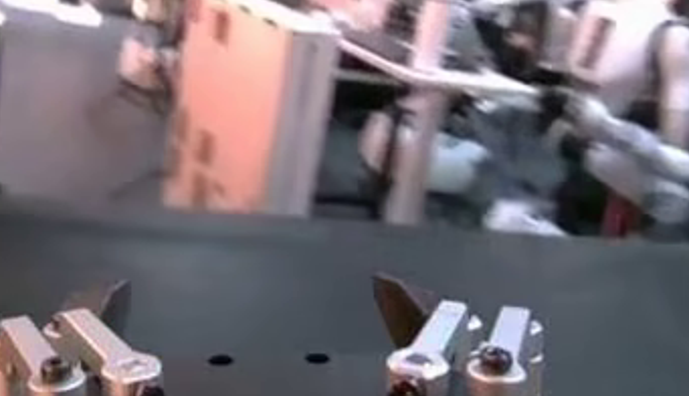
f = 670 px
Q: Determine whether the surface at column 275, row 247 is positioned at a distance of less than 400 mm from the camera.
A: no
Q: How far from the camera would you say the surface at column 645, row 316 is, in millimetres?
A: about 653 mm
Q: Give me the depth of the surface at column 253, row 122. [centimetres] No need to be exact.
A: about 136 cm
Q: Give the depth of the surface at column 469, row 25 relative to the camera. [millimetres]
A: about 2897 mm
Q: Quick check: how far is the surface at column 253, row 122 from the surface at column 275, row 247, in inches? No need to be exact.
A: about 31 in
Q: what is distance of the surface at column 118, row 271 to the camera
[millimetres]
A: about 490 mm
